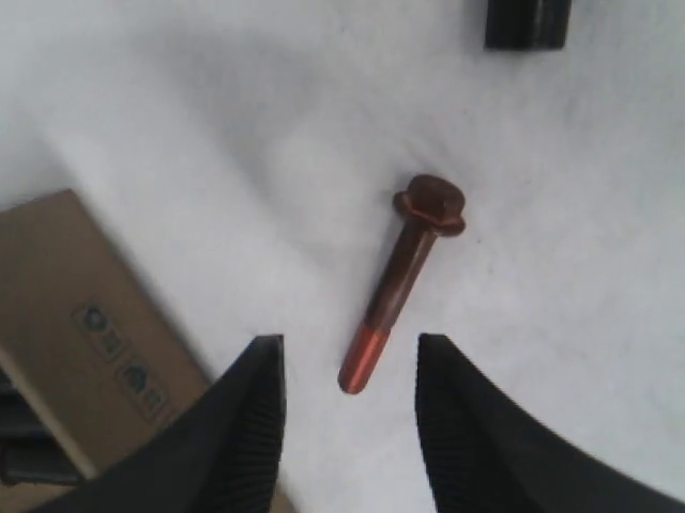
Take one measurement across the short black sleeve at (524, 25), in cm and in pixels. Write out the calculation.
Real size ≈ 1.9 cm
Opposite edges: (485, 25), (567, 25)
Size in pixels = 567 - 485 = 82 px
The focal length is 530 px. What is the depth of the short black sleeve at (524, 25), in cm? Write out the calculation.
Depth = focal length * real size / size in pixels = 530 * 1.9 / 82 = 12.3 cm
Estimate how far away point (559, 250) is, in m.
0.151
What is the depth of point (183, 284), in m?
0.188
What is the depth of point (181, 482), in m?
0.065
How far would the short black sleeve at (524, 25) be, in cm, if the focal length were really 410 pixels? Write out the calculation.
Depth = focal length * real size / size in pixels = 410 * 1.9 / 82 = 9.5 cm
